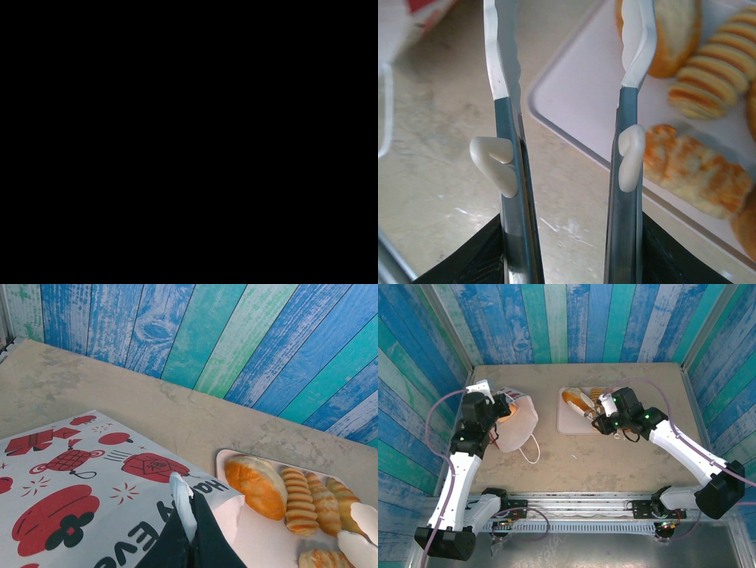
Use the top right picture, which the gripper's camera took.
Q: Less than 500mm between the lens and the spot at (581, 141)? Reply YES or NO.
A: YES
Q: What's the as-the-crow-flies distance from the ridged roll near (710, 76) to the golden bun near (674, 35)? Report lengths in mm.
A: 59
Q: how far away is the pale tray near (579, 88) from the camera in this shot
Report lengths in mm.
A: 311
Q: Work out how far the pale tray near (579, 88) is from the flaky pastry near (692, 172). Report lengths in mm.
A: 170
